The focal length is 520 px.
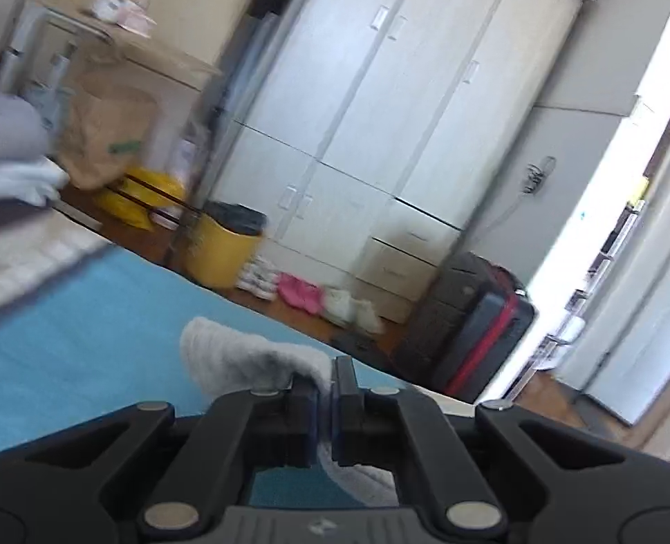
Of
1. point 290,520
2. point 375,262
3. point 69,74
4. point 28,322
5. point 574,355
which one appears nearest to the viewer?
point 290,520

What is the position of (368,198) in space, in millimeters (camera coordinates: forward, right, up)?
(2055, 136, 296)

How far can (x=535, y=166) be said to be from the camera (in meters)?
1.85

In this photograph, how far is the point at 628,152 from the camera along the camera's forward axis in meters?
1.42

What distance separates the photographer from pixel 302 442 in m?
0.10

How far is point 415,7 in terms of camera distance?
177.2 cm

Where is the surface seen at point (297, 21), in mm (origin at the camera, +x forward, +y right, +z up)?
(1738, -133, 919)

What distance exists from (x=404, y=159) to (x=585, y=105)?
0.75 metres

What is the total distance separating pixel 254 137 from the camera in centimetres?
189.5

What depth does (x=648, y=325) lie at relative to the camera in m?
2.62

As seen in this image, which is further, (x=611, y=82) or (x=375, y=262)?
(x=375, y=262)

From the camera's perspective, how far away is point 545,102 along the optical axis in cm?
198.2

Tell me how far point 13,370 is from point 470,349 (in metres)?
1.21

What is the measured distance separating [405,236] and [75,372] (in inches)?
70.10

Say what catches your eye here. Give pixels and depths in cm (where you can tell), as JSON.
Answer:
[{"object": "yellow bin", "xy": [226, 245], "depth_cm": 167.5}, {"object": "bed", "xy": [50, 345], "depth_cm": 49.0}, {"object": "white garment", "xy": [243, 362]}, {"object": "pale wardrobe", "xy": [402, 96], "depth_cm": 191.2}, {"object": "dark suitcase", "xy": [471, 341], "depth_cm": 140.6}]

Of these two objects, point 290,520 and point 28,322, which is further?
point 28,322

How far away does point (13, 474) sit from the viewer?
0.201ft

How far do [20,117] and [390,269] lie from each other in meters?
1.84
